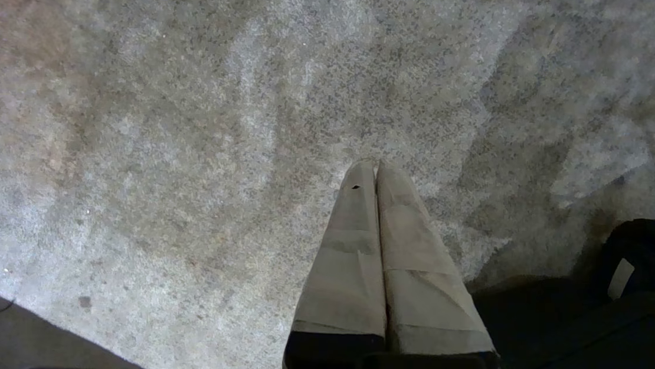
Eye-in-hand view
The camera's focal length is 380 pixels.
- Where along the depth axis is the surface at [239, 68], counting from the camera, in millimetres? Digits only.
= 408
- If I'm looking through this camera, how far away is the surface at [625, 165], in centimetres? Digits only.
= 41.3
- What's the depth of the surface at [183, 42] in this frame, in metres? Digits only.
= 0.403
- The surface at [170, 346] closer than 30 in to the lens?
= Yes.
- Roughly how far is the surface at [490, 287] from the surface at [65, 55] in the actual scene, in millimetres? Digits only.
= 571
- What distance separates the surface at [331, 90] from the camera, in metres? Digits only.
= 0.409
